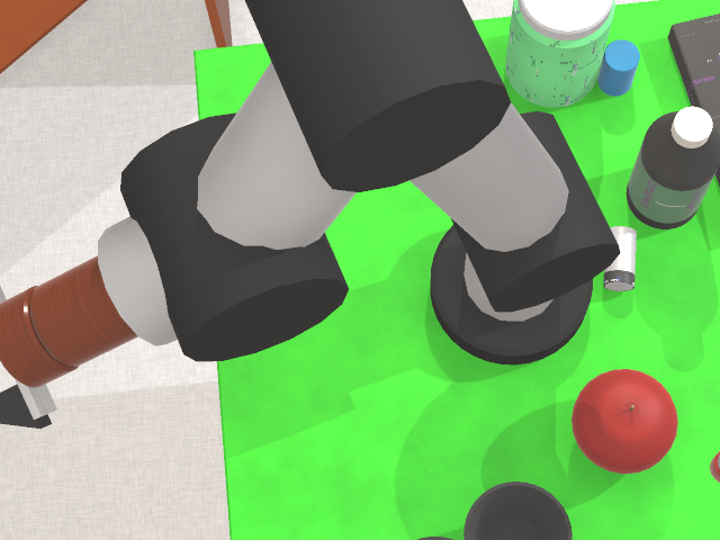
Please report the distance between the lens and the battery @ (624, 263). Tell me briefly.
Close to 1.25 m.
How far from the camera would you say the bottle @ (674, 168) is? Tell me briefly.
1.19 m.
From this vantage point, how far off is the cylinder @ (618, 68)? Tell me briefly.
Estimated at 1.29 m.
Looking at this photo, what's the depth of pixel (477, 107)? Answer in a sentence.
That's 0.75 m.
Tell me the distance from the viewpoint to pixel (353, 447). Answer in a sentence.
Pixel (353, 447) sits about 1.23 m away.
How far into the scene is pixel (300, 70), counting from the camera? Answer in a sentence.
The camera is 0.74 m from pixel (300, 70).
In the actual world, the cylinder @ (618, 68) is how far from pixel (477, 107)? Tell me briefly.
Around 0.57 m.
